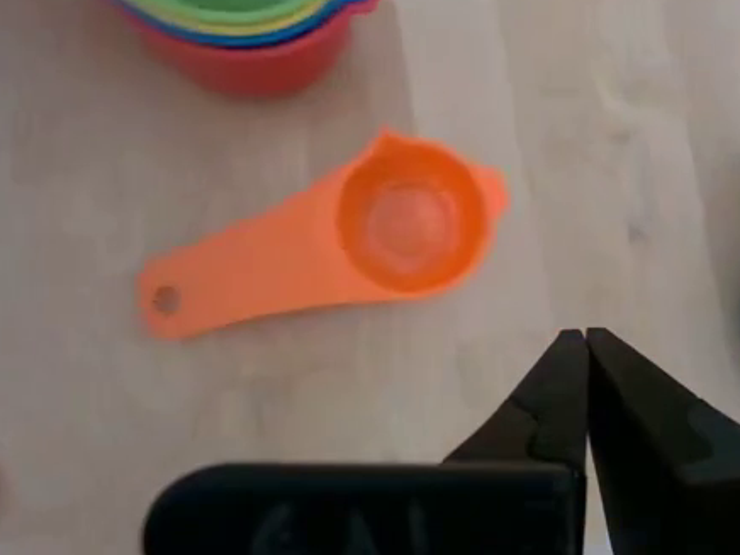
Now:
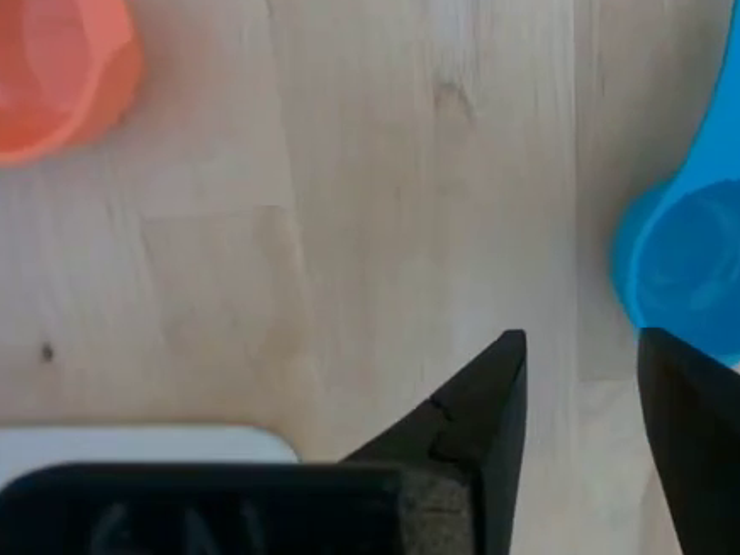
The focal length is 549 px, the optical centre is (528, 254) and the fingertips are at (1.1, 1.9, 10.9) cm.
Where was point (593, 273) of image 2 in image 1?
[738, 343]
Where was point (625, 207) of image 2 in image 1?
out of view
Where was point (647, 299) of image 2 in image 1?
out of view
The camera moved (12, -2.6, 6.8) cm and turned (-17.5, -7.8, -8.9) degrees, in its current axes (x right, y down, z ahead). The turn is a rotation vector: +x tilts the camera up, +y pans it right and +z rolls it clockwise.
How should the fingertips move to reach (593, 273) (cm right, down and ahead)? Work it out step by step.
Match in image 1: (738, 343)
Lens distortion: small
Without the rotation = (738, 343) rotated by (17.5, 7.8, 8.9) degrees = (822, 214)
Disparity in x = 822 - 593 = 229 px
Pixels from centre = 822 - 528 = 294 px
Depth = (focal length * move right - pixels from centre * move ahead) / disparity = (549 * 12 - 294 * 6.8) / 229 = (6588 - 1999.2) / 229 = 4588.8 / 229 = 20.0 cm
Right of the camera = (x - centre x) * depth / focal length = (593 - 528) * 20.0 / 549 = 2.4 cm
Down from the camera = (y - centre y) * depth / focal length = (273 - 254) * 20.0 / 549 = 0.7 cm
From the fingertips = (right, down, depth) - fingertips = (2.4, 0.7, 20.0) - (1.1, 1.9, 10.9) = (1.3, -1.2, 9.1) cm
Between the fingers? no
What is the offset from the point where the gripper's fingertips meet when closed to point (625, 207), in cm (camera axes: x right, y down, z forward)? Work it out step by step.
Match in image 1: out of view, so can't triangulate
Depth: about 20.0 cm
Right of the camera = (x - centre x) * depth / focal length = (625 - 528) * 20.0 / 549 = 3.5 cm
Down from the camera = (y - centre y) * depth / focal length = (207 - 254) * 20.0 / 549 = -1.7 cm
From the fingertips = (right, down, depth) - fingertips = (3.5, -1.7, 20.0) - (1.1, 1.9, 10.9) = (2.4, -3.6, 9.1) cm
Between the fingers? no
